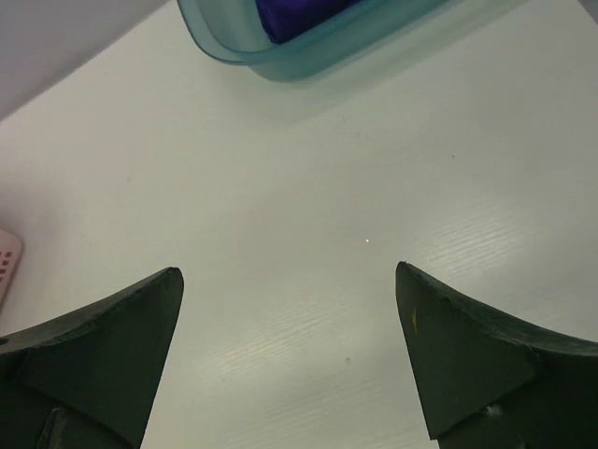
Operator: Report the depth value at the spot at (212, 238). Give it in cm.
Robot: Estimated at 36.6cm.
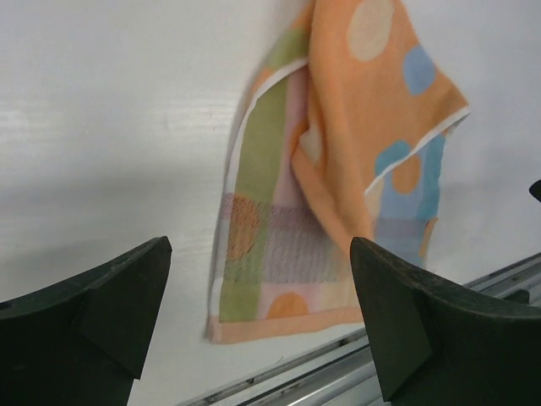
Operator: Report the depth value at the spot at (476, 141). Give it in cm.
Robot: Estimated at 40.6cm.
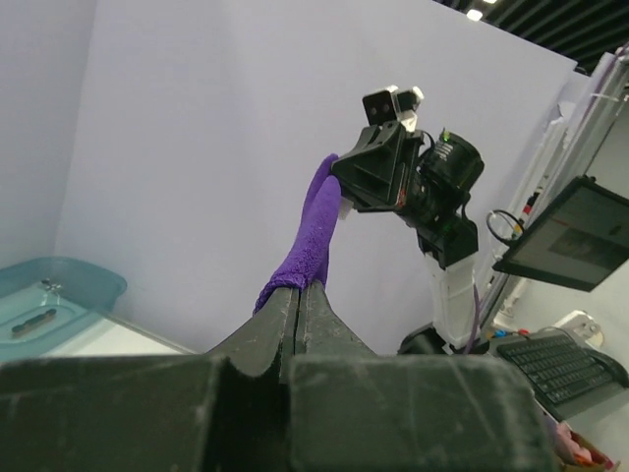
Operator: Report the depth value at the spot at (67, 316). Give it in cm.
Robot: Estimated at 86.7cm.
